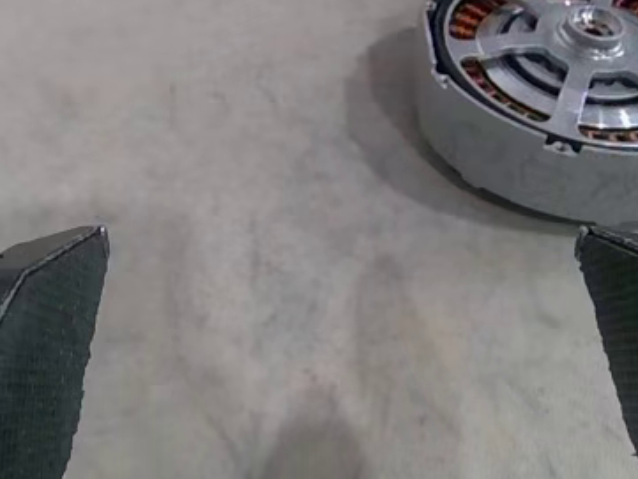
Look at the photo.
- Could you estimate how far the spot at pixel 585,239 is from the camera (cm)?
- 10.6 cm
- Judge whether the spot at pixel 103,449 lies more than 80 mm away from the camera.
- yes
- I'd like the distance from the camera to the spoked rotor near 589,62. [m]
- 0.183 m
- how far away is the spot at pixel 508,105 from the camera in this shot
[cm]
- 17.7 cm
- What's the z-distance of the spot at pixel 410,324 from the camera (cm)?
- 16.6 cm
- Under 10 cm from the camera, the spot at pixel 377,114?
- no
